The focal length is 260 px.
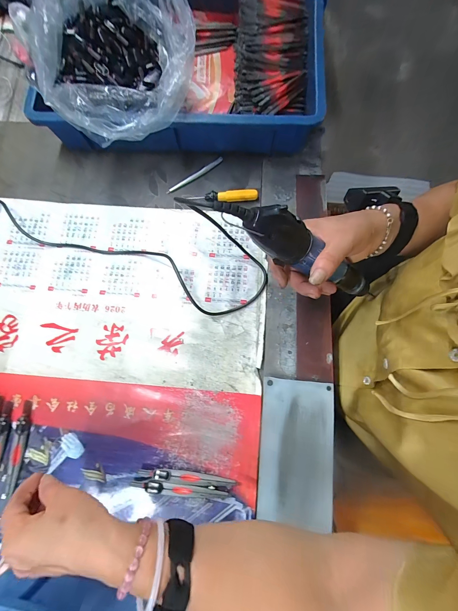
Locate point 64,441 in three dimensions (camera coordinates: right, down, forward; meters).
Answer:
(-0.227, 0.188, 0.364)

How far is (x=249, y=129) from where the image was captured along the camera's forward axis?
38.1cm

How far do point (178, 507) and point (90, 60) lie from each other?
64.3 cm

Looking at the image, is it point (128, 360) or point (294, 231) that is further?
point (128, 360)

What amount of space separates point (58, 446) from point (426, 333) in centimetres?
47.4

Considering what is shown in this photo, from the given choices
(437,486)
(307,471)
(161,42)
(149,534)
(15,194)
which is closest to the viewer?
(437,486)

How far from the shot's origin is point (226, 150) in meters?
0.434

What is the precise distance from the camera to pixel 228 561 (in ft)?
0.750

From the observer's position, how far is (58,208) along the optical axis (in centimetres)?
43.8

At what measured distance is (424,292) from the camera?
266 millimetres

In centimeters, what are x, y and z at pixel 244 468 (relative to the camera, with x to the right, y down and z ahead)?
(2.1, 21.4, 34.6)

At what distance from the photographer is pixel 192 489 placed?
0.339 meters

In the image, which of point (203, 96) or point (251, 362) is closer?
point (251, 362)

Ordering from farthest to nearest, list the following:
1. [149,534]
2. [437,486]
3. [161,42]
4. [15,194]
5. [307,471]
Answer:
[15,194], [161,42], [307,471], [149,534], [437,486]

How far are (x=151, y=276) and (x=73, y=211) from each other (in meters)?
0.177

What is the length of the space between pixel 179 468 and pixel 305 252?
31.6 centimetres

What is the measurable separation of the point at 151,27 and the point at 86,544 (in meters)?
0.609

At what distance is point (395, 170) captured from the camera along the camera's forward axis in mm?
1445

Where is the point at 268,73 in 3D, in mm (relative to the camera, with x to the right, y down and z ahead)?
(58, -343, 390)

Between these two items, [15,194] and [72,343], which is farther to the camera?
[15,194]

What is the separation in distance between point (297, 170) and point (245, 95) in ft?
0.438

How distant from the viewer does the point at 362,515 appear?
608 millimetres

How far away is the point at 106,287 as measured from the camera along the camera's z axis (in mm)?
408
